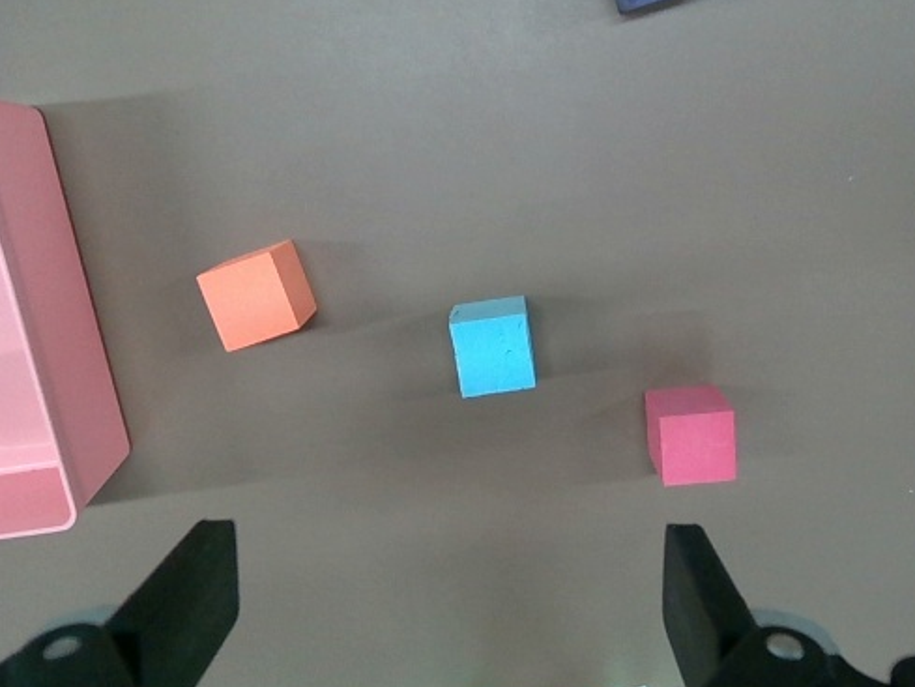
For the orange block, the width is 7.8 centimetres.
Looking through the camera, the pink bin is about 61.6 centimetres away.
